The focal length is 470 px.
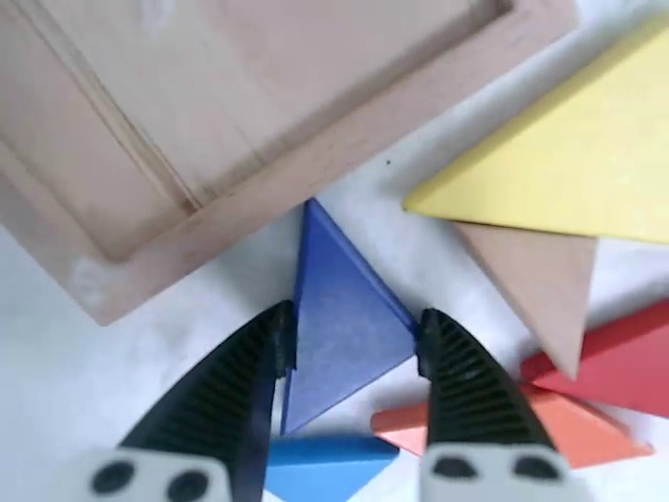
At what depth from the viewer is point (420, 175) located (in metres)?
0.113

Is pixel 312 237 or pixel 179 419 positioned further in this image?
pixel 312 237

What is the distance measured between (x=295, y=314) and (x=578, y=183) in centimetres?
7.4

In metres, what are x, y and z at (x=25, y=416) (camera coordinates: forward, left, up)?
(0.135, 0.086, -0.049)

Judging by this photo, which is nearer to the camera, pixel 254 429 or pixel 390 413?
pixel 254 429

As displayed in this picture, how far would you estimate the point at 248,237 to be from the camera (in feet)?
0.383

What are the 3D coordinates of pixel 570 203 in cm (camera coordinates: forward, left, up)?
(10.9, -5.5, 0.9)

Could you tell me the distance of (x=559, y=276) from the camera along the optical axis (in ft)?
0.366

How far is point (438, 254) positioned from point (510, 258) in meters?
0.017

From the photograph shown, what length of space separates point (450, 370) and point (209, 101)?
0.254ft

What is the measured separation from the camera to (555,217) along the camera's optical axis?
0.110 m

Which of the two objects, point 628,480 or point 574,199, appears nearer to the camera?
point 574,199

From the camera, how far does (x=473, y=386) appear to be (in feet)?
0.313

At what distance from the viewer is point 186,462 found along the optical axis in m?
0.075

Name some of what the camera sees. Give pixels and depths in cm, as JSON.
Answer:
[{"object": "dark blue triangle", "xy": [341, 315], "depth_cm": 12.2}, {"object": "tan triangle", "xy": [544, 281], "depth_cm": 11.2}, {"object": "yellow triangle", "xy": [555, 178], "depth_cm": 10.7}]

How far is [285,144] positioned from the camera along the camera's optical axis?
0.353 ft

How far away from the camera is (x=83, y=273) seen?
0.386 ft

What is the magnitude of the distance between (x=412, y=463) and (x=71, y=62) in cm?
14.0
